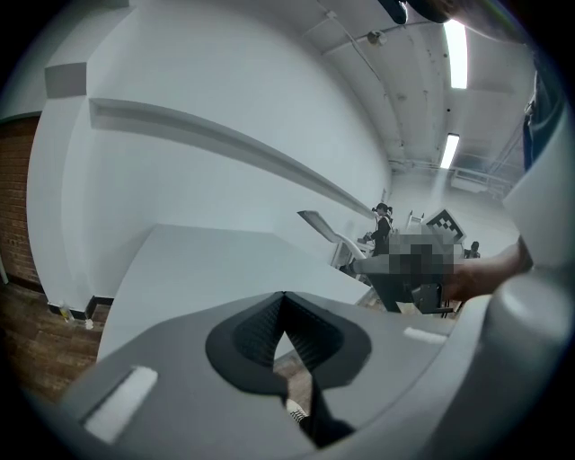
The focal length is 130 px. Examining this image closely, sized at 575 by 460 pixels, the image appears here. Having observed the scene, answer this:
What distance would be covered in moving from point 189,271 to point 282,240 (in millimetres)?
860

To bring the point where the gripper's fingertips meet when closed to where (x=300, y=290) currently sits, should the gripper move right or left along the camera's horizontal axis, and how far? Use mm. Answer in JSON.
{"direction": "right", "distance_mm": 52}

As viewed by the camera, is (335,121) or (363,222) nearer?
(335,121)

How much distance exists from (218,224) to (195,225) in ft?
0.60

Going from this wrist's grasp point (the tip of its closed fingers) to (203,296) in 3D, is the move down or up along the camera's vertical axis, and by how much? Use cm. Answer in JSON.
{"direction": "down", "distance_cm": 14.3}

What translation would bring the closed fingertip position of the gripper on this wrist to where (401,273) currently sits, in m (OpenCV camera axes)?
(0.168, 0.015, 0.054)

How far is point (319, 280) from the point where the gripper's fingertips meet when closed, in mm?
570

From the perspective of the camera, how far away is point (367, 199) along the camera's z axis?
2556mm

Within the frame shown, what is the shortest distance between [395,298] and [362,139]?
2.60 metres

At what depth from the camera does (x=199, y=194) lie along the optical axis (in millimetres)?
874

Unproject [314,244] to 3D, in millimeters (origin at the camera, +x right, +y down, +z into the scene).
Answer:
(419, 236, 1935)

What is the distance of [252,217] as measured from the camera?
121.1cm

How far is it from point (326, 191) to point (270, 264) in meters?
1.44

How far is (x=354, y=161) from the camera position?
6.041ft

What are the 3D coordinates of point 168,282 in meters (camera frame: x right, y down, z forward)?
(-0.360, 0.167, 0.327)

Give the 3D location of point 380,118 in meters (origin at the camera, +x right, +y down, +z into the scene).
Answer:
(1.810, -2.103, 1.827)

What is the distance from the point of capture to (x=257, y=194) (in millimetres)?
1169

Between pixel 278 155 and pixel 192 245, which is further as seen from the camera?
pixel 278 155

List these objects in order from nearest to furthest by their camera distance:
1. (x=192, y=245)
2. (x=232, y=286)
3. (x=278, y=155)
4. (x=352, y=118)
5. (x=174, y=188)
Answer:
(x=232, y=286)
(x=192, y=245)
(x=174, y=188)
(x=278, y=155)
(x=352, y=118)

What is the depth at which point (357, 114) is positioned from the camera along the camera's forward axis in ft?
5.34

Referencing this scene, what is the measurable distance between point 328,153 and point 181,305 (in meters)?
1.76

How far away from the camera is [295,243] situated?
65.82 inches

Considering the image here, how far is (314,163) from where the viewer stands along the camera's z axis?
1322 millimetres

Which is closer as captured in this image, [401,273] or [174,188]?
[401,273]

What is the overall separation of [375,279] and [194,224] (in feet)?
3.62

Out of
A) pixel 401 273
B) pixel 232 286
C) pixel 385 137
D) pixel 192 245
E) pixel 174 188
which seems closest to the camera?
pixel 401 273

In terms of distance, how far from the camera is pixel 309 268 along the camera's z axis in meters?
0.75
